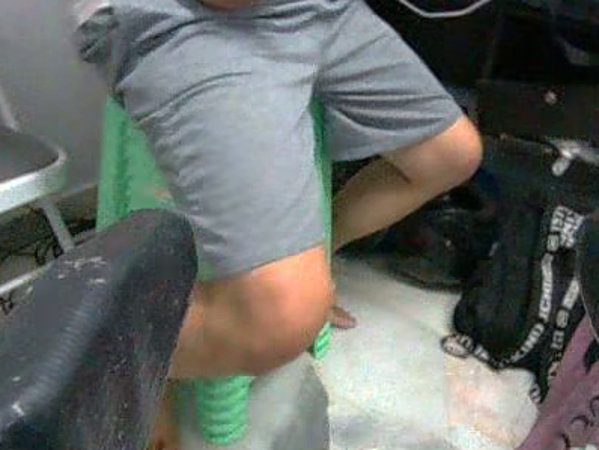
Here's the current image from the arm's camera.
### Which of the spot at pixel (316, 291) and the spot at pixel (560, 205) is at the front, depth-wise?
The spot at pixel (316, 291).

### Along the viewing direction, how far away is the seated person near (243, 72)?
0.714 meters.

### Distance of the spot at pixel (510, 309) from the lens?
1.154 meters.

### Between the spot at pixel (470, 315) and the spot at pixel (434, 176), what's closest to the camera?
The spot at pixel (434, 176).

### Depth reading at the spot at pixel (544, 191)?
1.075 meters.

